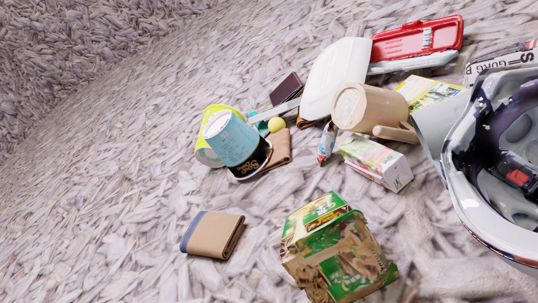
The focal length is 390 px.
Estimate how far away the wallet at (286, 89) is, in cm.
97.1
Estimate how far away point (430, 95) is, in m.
0.652
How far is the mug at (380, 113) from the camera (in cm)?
63.4
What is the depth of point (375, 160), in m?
0.588
